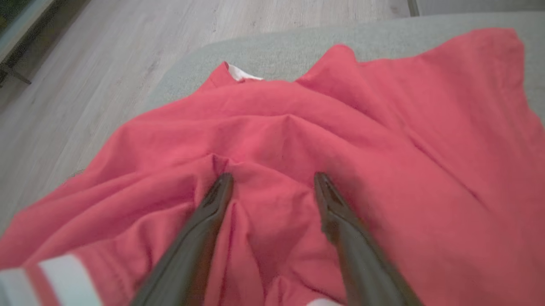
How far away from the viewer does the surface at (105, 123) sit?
29.8 inches
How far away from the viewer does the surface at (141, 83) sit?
31.4 inches
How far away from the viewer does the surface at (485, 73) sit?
4.7 inches
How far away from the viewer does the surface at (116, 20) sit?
41.0 inches
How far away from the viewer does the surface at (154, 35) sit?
35.8 inches
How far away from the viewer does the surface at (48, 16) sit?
48.9 inches
